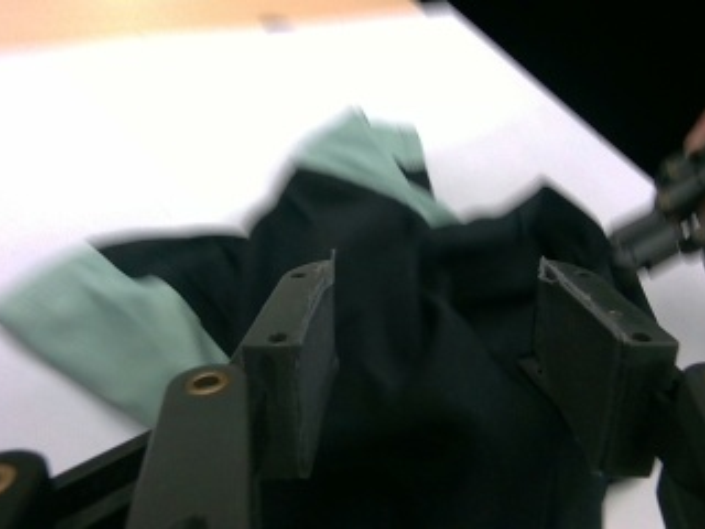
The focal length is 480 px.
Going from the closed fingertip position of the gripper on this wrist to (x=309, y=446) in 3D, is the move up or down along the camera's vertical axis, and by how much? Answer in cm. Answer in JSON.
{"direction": "down", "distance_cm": 2.3}

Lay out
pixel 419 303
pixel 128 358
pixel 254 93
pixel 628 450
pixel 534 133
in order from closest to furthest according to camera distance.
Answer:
1. pixel 628 450
2. pixel 128 358
3. pixel 419 303
4. pixel 254 93
5. pixel 534 133

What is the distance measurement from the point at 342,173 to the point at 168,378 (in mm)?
158

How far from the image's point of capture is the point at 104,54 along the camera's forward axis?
0.326m

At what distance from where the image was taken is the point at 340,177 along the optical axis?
0.977 feet

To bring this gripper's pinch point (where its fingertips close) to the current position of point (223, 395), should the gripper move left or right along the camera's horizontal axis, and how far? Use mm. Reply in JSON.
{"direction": "left", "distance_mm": 38}

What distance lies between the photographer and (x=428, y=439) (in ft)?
0.723

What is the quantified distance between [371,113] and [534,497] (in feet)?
0.988

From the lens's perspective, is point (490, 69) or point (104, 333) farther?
point (490, 69)

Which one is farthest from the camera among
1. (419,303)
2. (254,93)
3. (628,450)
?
(254,93)

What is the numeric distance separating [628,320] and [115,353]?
0.193 metres

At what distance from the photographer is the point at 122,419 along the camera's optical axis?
0.203m

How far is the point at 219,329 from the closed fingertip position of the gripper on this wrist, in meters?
0.135

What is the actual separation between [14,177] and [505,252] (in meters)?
0.277

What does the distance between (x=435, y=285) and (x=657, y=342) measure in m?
0.214

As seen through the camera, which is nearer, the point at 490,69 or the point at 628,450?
the point at 628,450

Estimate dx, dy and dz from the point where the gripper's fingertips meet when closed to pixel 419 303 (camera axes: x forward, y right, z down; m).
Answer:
(0.149, 0.017, 0.014)

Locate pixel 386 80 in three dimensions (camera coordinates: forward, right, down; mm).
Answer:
(436, 32, -168)

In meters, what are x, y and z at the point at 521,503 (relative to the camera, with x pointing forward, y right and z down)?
(0.227, 0.083, 0.118)

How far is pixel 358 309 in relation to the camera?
250 millimetres

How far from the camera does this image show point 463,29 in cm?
58.3

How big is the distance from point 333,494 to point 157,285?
11.7 centimetres

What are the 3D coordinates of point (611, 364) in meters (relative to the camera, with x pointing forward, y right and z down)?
(0.072, 0.041, 0.016)

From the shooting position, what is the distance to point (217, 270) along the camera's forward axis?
0.234 m

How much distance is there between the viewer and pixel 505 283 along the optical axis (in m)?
0.303

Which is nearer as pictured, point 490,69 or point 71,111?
point 71,111

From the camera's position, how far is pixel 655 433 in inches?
2.72
